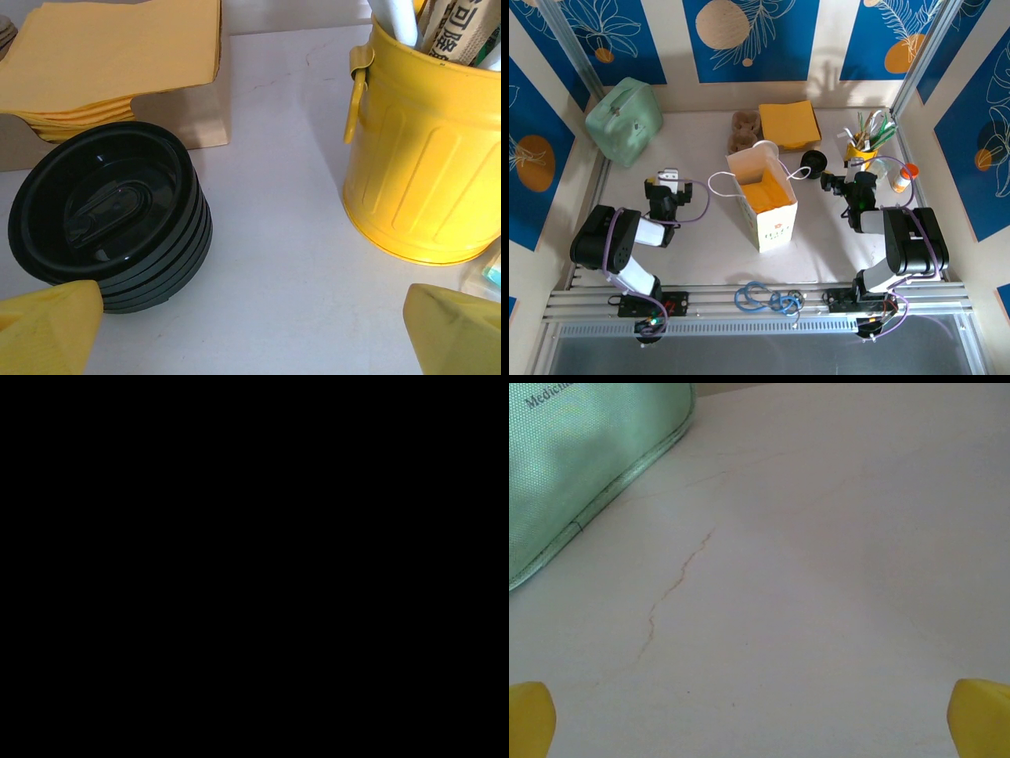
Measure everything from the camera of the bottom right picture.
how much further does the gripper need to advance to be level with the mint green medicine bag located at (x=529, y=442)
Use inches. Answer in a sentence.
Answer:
In the gripper's forward direction, the gap from the tips to the mint green medicine bag located at (x=529, y=442) measures 6.8 inches.
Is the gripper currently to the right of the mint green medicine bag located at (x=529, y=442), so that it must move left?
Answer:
Yes
